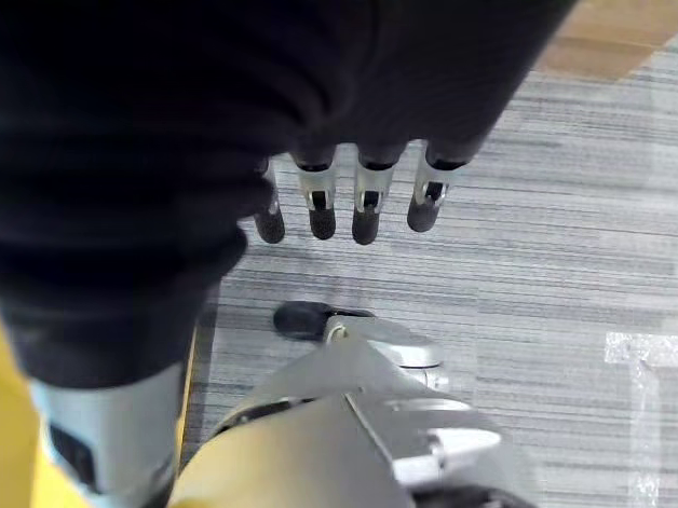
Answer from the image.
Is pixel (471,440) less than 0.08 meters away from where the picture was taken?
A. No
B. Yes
A.
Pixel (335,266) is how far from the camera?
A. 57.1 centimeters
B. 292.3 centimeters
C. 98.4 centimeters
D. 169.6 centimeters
A.
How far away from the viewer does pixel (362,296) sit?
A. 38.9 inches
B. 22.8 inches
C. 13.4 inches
B.
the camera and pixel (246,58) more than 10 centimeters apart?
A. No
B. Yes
A.
